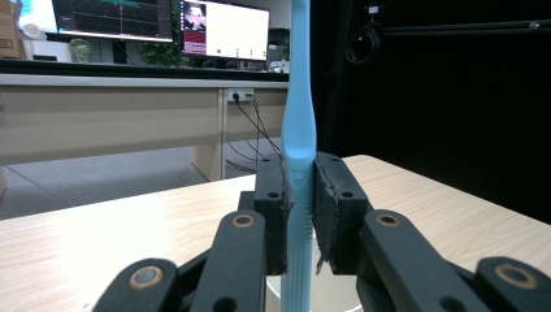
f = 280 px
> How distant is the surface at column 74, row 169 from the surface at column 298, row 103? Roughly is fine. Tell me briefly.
186 cm or so.
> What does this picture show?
A black robotic gripper holds a long light blue object upright above a wooden table, with a desk and computer monitors in the background.
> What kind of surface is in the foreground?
It is a light wood-coloured tabletop.
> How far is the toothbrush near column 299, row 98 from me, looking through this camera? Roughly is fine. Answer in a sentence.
The toothbrush near column 299, row 98 sits about 9 cm away.
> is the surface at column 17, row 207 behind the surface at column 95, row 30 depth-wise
No
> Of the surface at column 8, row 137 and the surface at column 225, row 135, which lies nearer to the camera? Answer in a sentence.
The surface at column 8, row 137 is closer.
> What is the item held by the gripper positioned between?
The two black gripper jaws
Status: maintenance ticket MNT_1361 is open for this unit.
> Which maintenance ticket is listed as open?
The open maintenance ticket is MNT_1361.
